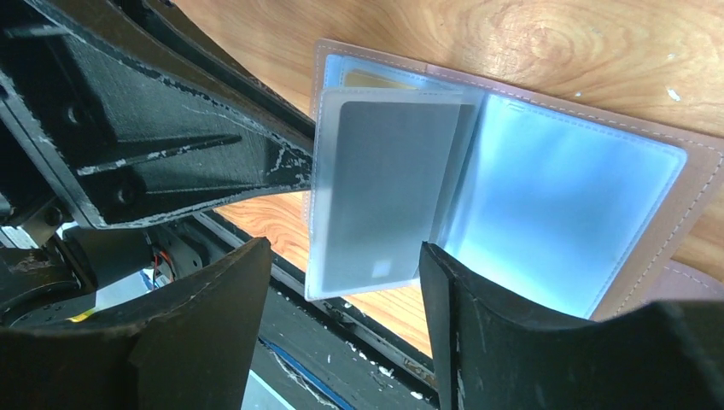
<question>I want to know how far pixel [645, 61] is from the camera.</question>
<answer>0.109 m</answer>
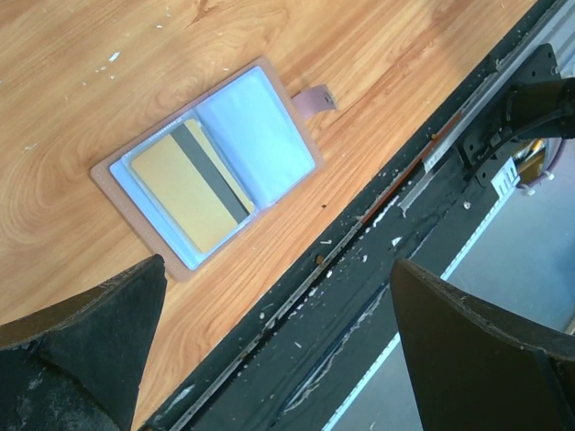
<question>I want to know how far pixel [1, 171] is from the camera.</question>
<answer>0.237 m</answer>
